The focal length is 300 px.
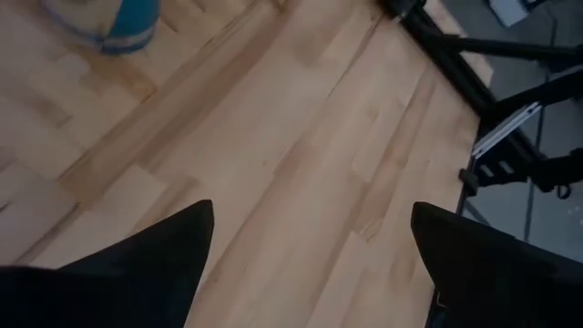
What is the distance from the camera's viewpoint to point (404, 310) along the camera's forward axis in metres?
0.445

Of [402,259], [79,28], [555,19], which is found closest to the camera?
[79,28]

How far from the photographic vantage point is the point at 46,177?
135 mm

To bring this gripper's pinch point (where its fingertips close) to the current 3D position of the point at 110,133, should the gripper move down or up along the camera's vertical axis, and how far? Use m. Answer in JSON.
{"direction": "up", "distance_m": 0.037}

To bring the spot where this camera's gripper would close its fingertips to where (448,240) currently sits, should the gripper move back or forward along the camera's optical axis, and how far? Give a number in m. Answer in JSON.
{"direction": "back", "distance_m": 0.022}

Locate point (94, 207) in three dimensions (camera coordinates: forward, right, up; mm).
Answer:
(281, -191, -39)

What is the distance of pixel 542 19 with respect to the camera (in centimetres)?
374.7

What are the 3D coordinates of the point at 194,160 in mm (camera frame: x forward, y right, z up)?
(338, -113, 7)

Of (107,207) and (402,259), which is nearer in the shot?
(107,207)

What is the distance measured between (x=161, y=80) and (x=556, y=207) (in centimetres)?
382.2

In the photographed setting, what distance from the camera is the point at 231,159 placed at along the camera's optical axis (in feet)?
1.186

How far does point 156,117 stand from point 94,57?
178 millimetres

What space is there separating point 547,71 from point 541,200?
1690mm

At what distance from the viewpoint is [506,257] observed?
0.223 ft

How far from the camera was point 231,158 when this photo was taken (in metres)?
0.362

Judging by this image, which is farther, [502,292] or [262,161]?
[262,161]

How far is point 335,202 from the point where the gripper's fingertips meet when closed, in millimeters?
321

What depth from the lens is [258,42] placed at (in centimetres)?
42.0

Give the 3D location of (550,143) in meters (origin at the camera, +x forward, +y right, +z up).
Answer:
(3.112, 2.748, 0.250)

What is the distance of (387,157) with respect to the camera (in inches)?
19.73

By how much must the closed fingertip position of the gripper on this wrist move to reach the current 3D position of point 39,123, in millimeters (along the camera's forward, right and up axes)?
(28, -130, 40)

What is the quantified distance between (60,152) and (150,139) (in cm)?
18.7

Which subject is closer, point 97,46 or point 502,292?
point 502,292

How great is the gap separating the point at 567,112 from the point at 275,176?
4.642 metres

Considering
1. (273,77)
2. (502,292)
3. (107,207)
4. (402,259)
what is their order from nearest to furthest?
1. (502,292)
2. (107,207)
3. (273,77)
4. (402,259)

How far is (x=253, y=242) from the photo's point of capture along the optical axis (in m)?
0.352

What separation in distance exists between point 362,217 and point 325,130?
14.1 centimetres
